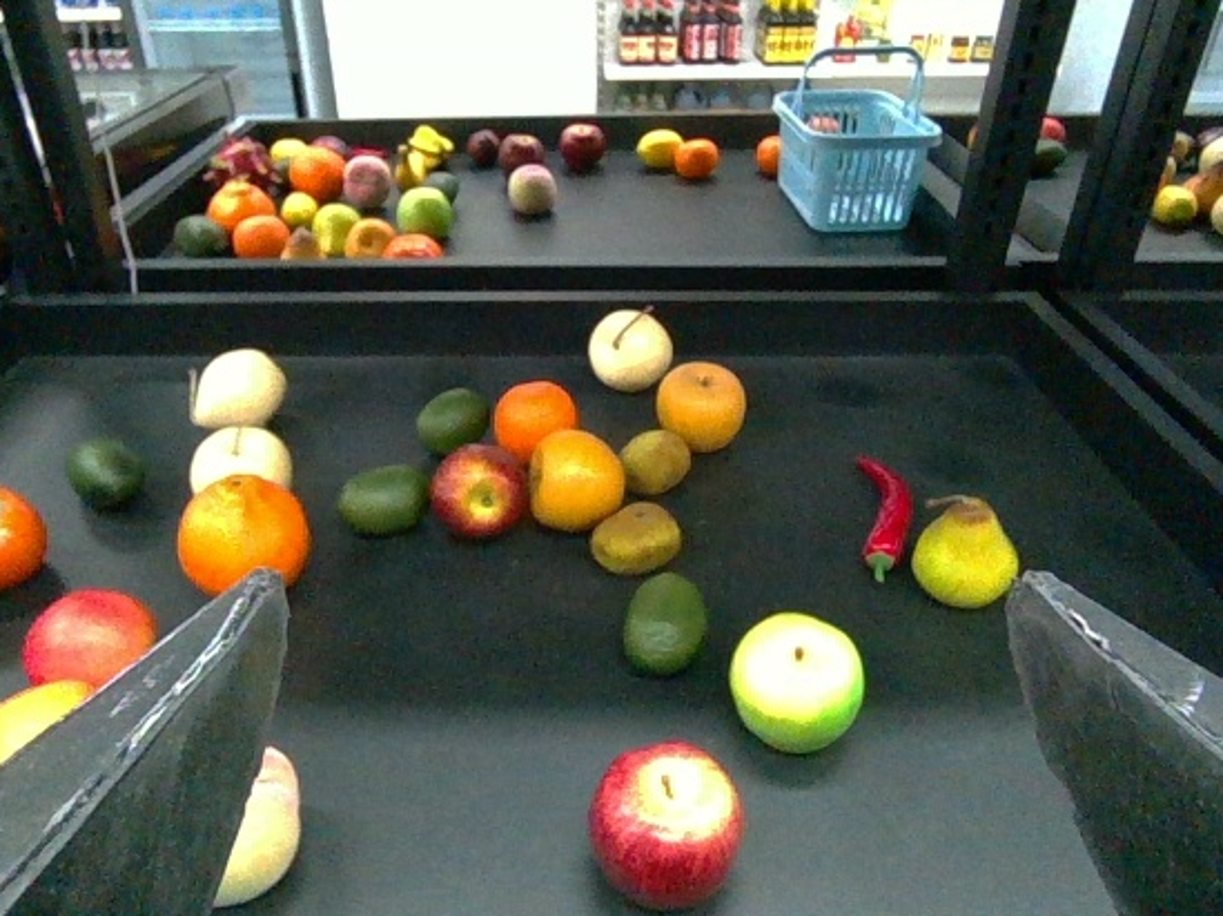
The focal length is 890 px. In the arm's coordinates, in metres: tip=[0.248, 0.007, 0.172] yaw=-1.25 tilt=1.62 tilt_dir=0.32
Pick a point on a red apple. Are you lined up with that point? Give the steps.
Red apple: pixel (669, 825)
Spot straight below the gripper: below the image
Offset right in the image ≈ 0.034 m
Offset up in the image ≈ 0.226 m
Image right, in the arm's axes = (cos(yaw), sin(yaw)) = (cos(-1.25), sin(-1.25)) = (0.315, -0.949)
Image up, in the arm's axes = (-sin(yaw), cos(yaw)) = (0.949, 0.315)
Move = offset right × image right + offset up × image up = 0.034 × (0.315, -0.949) + 0.226 × (0.949, 0.315) = (0.225, 0.039) m
Target = tip + move = (0.248, 0.007) + (0.225, 0.039) = (0.473, 0.046) m
Length of the move = √(0.225² + 0.039²) = 0.228 m
Lined up (within 0.02 m)? 0.228 ≥ 0.02, so no
